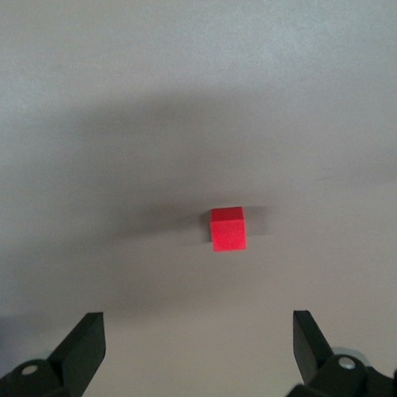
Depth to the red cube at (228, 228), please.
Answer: 330 mm
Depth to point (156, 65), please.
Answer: 308 mm
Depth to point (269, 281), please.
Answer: 389 mm
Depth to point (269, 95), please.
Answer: 311 mm
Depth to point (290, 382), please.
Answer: 449 mm
